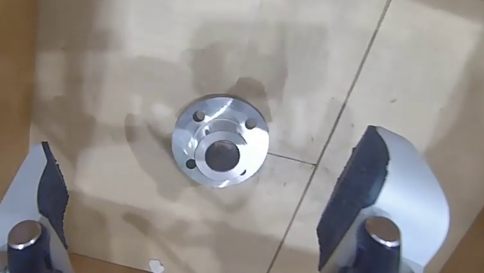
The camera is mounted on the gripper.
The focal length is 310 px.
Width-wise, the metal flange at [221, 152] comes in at six centimetres.
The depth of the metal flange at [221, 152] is eighteen centimetres.
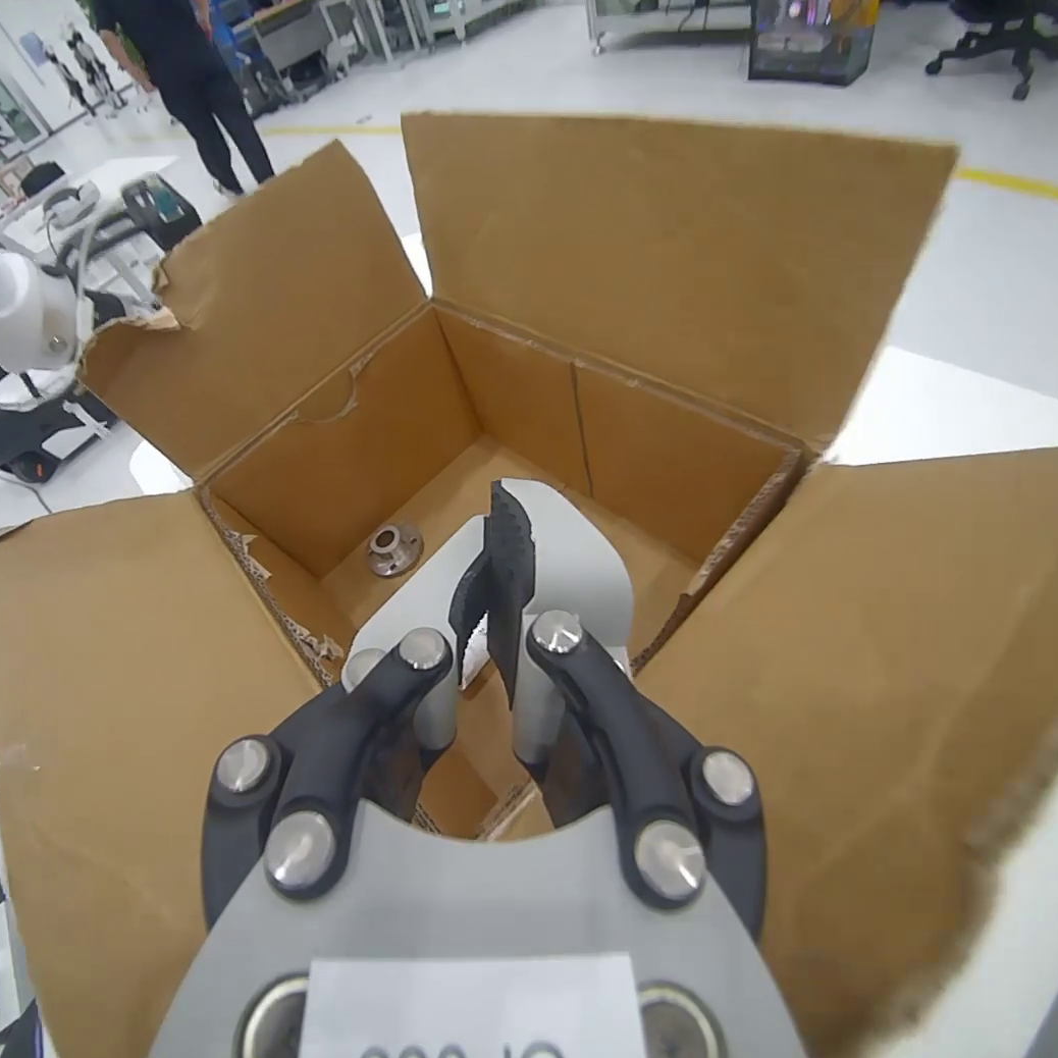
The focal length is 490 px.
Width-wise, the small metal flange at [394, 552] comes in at five centimetres.
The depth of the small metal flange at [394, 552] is forty-three centimetres.
